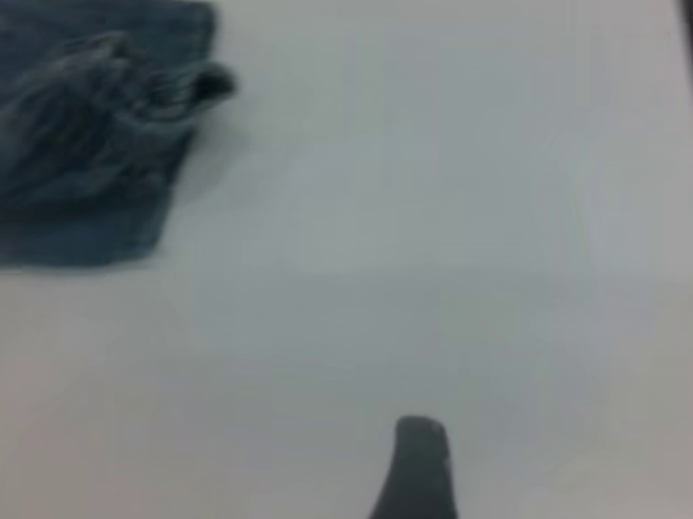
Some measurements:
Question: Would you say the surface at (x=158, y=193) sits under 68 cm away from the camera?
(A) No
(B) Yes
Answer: B

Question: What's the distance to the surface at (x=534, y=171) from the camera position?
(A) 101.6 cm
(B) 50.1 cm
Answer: B

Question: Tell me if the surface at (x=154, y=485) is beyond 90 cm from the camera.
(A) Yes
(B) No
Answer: B

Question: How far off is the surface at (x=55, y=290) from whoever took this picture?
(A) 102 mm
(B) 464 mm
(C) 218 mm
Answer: B

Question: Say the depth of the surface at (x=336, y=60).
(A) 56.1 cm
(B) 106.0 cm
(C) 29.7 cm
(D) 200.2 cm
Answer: A

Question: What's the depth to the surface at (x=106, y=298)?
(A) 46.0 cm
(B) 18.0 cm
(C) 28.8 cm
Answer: A

